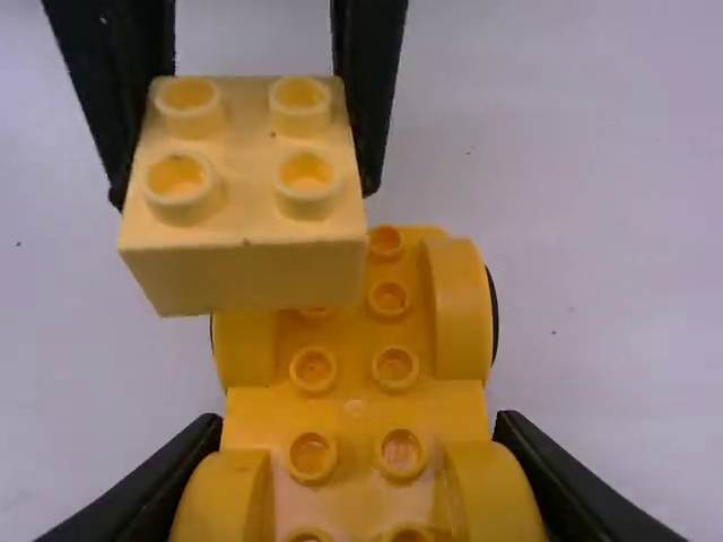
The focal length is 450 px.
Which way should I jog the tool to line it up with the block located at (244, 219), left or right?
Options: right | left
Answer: left
